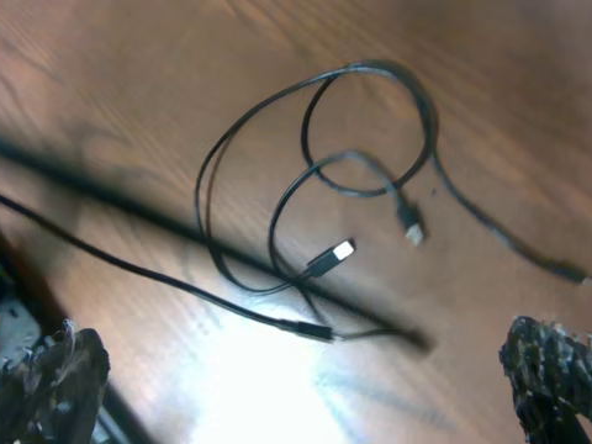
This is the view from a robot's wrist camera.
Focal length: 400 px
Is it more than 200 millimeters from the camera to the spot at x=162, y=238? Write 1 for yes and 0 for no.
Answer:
1
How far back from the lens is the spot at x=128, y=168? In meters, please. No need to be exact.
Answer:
About 0.44 meters.
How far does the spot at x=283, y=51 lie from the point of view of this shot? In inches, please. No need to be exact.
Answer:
Around 16 inches.
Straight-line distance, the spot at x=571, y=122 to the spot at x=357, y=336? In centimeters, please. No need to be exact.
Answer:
The distance is about 24 centimeters.
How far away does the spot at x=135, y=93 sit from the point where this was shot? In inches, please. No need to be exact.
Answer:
That's 18 inches.
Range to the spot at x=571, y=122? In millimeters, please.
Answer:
Approximately 314 millimeters.
